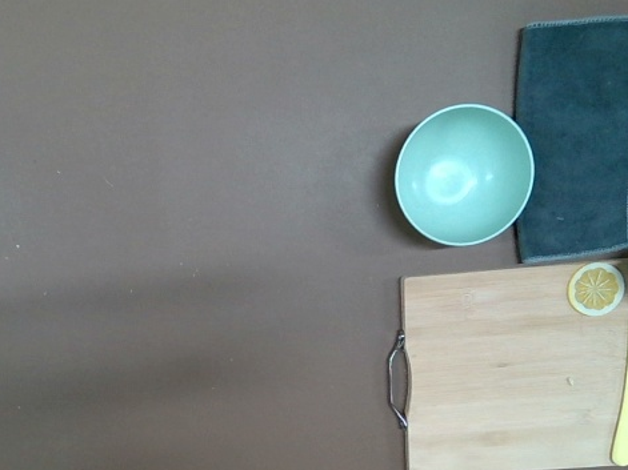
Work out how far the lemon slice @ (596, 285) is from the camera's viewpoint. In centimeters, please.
55.1 centimeters

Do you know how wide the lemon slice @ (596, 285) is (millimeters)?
59 millimeters

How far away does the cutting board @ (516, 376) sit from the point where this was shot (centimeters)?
57.4 centimeters

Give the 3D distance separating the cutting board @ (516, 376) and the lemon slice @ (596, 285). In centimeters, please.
12.8 centimeters

